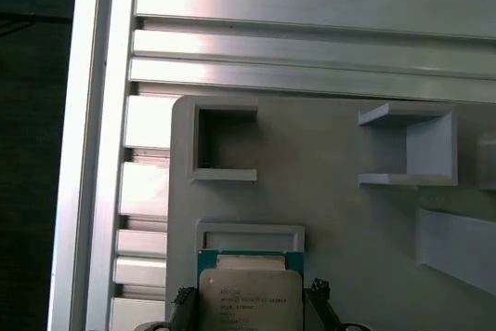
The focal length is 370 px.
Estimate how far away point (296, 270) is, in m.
0.160
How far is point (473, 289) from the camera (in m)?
0.207
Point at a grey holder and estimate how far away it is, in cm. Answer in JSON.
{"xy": [429, 127], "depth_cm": 18.6}
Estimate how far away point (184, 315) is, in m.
0.135
